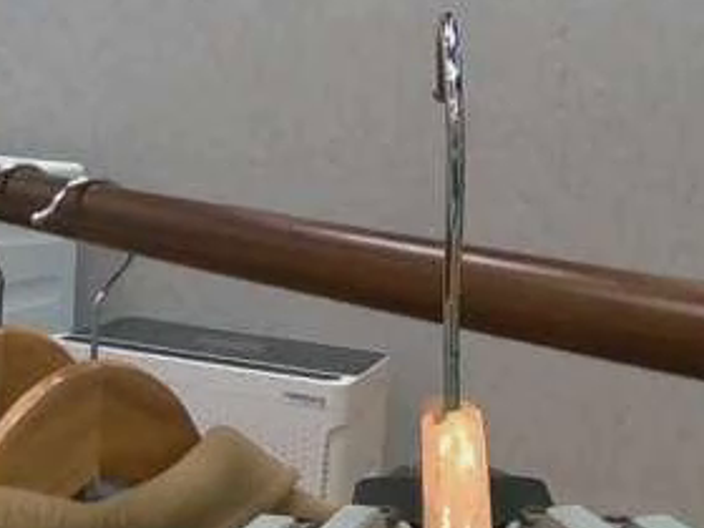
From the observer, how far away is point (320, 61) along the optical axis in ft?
5.02

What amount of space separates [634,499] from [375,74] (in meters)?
0.74

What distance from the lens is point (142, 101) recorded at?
163.1 centimetres

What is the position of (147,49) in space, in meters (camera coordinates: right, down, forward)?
(-0.331, -0.349, 1.620)

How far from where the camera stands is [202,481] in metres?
0.39

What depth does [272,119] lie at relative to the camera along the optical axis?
1.56 m

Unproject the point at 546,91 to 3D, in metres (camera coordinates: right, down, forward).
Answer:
(0.283, -0.250, 1.421)

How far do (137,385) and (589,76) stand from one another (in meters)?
1.12

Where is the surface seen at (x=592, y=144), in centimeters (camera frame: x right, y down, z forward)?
(34.7, -17.2, 141.0)

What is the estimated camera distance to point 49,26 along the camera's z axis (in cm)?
166.9

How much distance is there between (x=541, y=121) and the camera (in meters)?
1.43

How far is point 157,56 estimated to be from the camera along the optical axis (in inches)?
63.72

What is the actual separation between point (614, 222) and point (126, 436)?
1105 mm

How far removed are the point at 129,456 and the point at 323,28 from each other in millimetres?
1190

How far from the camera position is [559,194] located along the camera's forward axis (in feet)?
4.69

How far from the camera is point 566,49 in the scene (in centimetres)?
140.9
